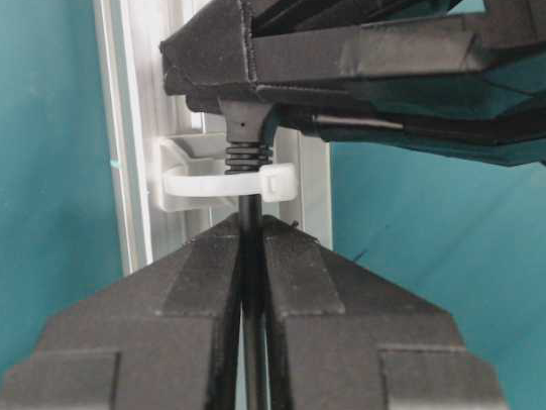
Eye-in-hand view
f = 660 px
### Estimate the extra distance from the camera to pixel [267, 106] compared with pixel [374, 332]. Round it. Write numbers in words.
four centimetres

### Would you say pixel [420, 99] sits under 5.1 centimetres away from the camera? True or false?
false

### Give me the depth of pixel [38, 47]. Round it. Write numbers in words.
eighteen centimetres

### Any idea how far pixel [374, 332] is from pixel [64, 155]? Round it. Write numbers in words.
twelve centimetres

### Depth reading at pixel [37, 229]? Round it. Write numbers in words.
nineteen centimetres

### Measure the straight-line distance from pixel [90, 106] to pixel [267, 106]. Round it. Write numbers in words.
eight centimetres

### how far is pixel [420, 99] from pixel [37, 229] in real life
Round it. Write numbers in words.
twelve centimetres

